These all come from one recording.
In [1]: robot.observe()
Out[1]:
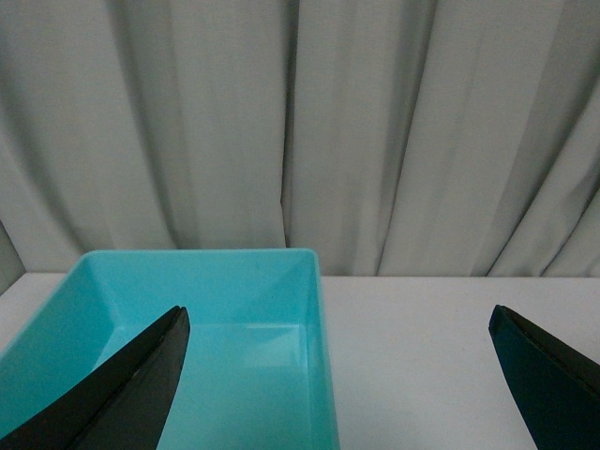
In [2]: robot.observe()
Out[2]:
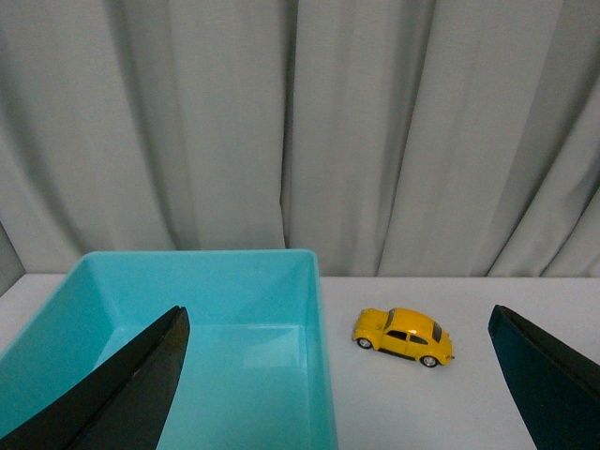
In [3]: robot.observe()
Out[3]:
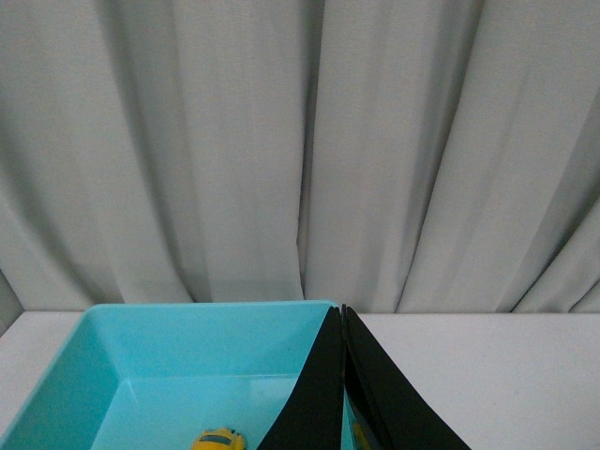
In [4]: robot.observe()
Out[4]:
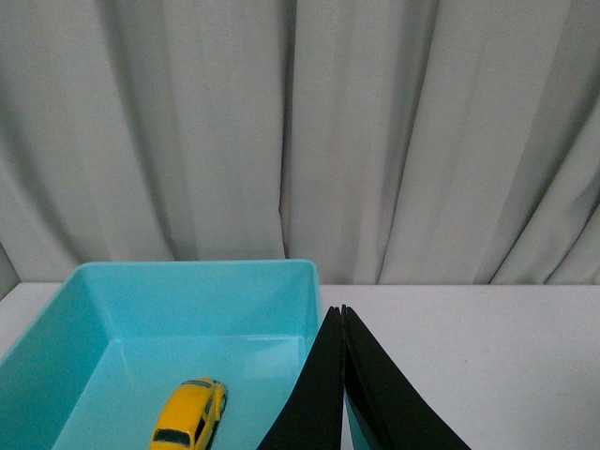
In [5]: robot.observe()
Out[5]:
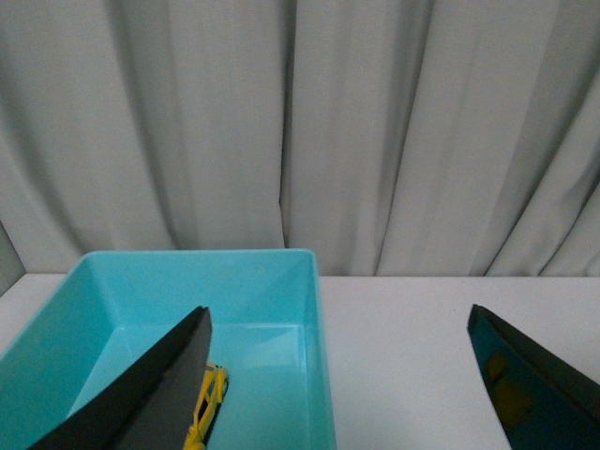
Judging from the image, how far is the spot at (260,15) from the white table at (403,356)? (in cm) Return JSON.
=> {"estimate_cm": 37.0}
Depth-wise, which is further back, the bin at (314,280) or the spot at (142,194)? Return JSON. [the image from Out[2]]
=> {"estimate": "spot at (142,194)"}
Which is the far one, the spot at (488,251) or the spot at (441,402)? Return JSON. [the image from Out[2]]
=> {"estimate": "spot at (488,251)"}
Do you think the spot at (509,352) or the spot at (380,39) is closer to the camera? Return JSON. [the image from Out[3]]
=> {"estimate": "spot at (380,39)"}
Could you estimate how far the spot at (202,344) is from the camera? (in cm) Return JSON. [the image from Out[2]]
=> {"estimate_cm": 41.4}
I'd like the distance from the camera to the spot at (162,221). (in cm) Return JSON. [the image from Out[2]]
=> {"estimate_cm": 45.8}
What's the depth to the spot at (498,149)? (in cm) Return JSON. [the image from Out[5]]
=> {"estimate_cm": 40.4}
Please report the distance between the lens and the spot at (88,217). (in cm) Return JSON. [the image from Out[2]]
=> {"estimate_cm": 47.4}
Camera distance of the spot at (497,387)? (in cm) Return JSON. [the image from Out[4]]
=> {"estimate_cm": 38.0}
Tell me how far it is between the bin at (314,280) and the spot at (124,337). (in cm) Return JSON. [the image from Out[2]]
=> {"estimate_cm": 23.3}
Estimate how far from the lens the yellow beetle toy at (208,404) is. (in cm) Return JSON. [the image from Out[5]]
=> {"estimate_cm": 32.5}
